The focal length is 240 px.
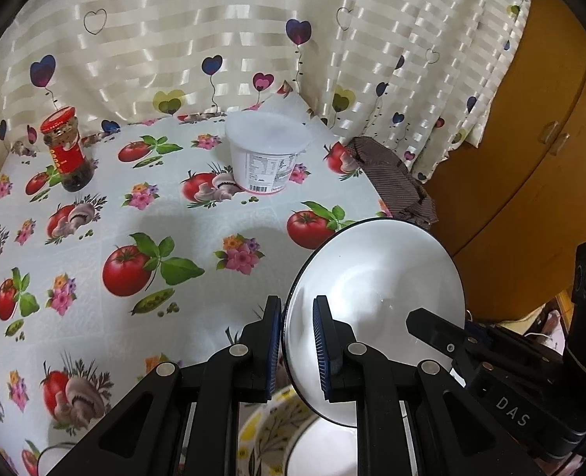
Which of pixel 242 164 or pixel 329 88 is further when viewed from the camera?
pixel 329 88

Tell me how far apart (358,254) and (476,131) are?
2.817 feet

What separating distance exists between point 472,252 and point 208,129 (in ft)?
3.220

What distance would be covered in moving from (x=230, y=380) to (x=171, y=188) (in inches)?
12.68

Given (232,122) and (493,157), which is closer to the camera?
(232,122)

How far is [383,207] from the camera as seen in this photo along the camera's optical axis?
357 mm

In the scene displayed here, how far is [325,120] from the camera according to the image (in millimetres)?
505

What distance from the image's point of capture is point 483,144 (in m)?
0.607

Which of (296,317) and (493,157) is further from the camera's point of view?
(493,157)

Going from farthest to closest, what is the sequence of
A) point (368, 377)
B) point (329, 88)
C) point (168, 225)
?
point (329, 88) > point (168, 225) > point (368, 377)

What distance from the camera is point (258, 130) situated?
0.963 ft

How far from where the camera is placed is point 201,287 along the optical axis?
0.244 m

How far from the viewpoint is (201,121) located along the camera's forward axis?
443mm

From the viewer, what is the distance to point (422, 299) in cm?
13.9

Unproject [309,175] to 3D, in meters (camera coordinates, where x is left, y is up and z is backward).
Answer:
(-0.027, 0.106, -0.394)

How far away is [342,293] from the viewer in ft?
0.488

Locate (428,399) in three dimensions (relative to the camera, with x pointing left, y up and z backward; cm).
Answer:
(-3.9, -4.6, -4.9)

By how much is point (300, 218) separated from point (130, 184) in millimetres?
270

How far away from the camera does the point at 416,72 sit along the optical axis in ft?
1.708

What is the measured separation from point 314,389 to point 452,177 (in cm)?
94.8

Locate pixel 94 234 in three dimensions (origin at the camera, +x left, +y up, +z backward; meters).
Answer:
(0.268, 0.007, -0.242)

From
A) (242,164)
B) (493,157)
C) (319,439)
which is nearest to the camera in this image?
(319,439)
